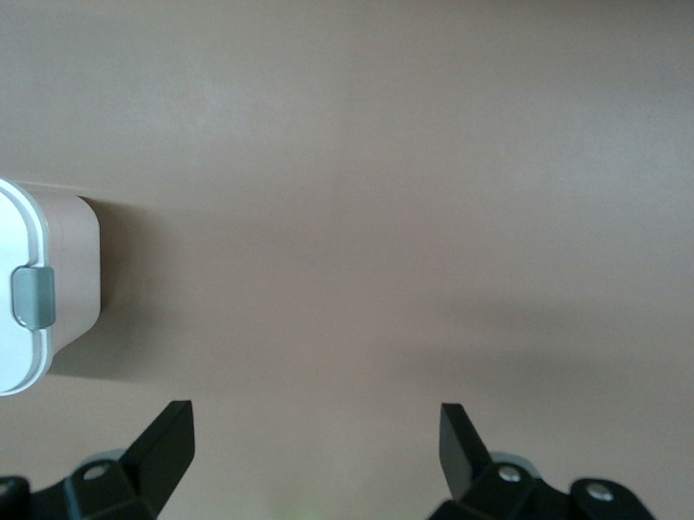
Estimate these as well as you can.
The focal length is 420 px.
Who is nearer to the camera, pixel (356, 458) or pixel (380, 141)? Use a full sentence.
Answer: Comparing pixel (356, 458) with pixel (380, 141), the nearer to the camera is pixel (380, 141).
Which is more close to camera, pixel (383, 120) or pixel (36, 230)? Use a full sentence.
Answer: Comparing pixel (383, 120) and pixel (36, 230), the smaller distance from the camera belongs to pixel (36, 230).
How far is pixel (660, 382) from where the picture was taken (cm)? Tell me briefly.
Answer: The distance from the camera to pixel (660, 382) is 58.3 cm.
Q: distance between pixel (36, 230) and pixel (380, 141) (cm)? Tell me briefly.
Answer: Going straight from pixel (36, 230) to pixel (380, 141) covers 39.6 cm.
what is distance of pixel (197, 167) to the camera
Use cm. Tell me briefly.
Answer: The camera depth at pixel (197, 167) is 54.8 cm.
